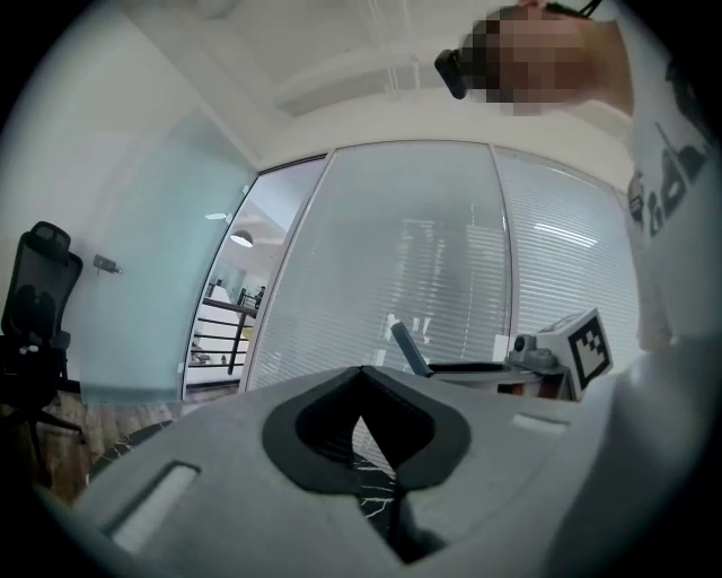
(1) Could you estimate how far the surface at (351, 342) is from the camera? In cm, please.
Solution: 68.3 cm
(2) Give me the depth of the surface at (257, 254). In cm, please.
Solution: 313.8 cm
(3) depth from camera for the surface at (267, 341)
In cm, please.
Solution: 80.2 cm
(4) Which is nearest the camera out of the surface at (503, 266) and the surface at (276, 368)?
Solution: the surface at (503, 266)
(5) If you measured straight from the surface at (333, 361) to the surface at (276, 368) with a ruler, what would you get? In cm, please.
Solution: 31.8 cm
